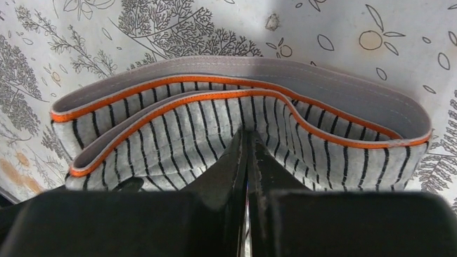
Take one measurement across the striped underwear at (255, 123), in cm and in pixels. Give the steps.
Actual size ~ 13.9 cm
Edge pixels: (52, 122), (430, 124)
Size in pixels = sqrt((430 - 52)**2 + (124 - 122)**2) = 378 px
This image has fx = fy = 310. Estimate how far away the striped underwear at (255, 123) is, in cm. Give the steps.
Distance = focal length * actual size / size in pixels = 310 * 13.9 / 378 = 11.4 cm
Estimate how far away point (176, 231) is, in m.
0.032
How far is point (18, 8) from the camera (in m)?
0.208
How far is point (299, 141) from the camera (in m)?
0.123
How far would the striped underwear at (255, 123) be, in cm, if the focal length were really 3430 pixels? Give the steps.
Distance = focal length * actual size / size in pixels = 3430 * 13.9 / 378 = 126.1 cm
